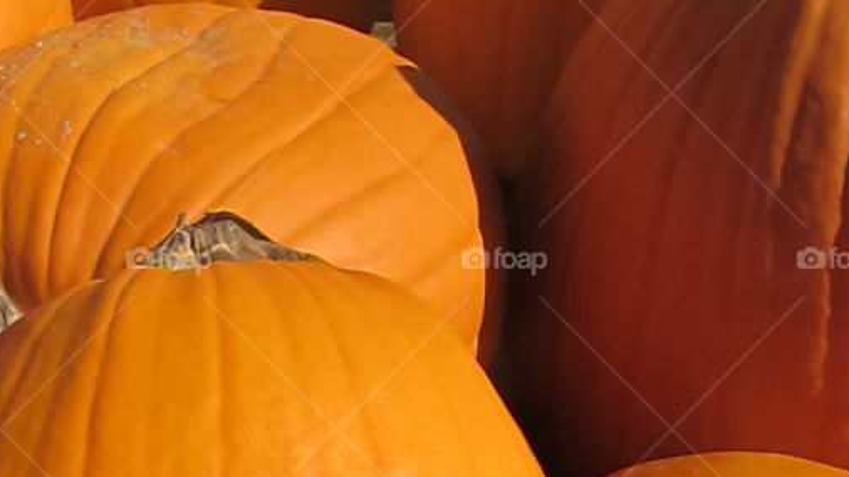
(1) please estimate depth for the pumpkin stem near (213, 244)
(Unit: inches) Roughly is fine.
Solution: 33 in
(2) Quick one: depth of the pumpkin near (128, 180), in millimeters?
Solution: 966 mm
